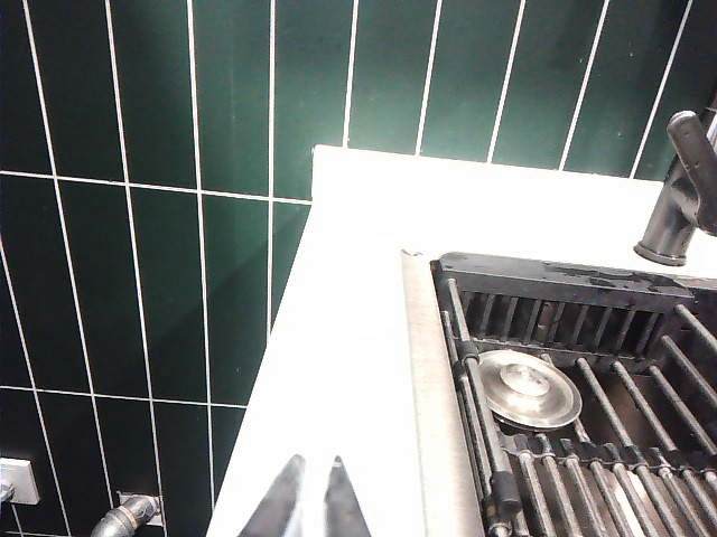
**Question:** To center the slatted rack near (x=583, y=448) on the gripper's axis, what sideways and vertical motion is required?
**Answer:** right 15.5cm; down 19.8cm

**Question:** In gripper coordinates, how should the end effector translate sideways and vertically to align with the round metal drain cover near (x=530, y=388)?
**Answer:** right 12.8cm; down 18.2cm

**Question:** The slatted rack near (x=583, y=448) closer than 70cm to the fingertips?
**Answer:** yep

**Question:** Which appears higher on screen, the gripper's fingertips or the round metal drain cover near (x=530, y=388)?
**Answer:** the round metal drain cover near (x=530, y=388)

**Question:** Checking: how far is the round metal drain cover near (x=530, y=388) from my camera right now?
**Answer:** 37.9cm

